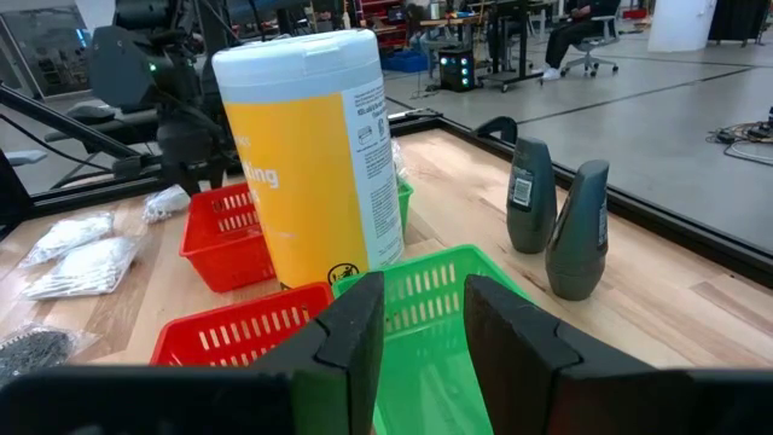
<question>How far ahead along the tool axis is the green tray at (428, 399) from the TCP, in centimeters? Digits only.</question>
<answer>9.7</answer>
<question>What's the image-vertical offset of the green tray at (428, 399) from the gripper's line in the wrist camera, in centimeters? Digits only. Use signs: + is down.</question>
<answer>14.0</answer>
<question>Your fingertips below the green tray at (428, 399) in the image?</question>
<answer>no</answer>
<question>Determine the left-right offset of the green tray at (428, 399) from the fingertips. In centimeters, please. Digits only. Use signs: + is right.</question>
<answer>1.5</answer>
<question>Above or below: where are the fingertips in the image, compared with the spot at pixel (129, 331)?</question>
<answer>above</answer>
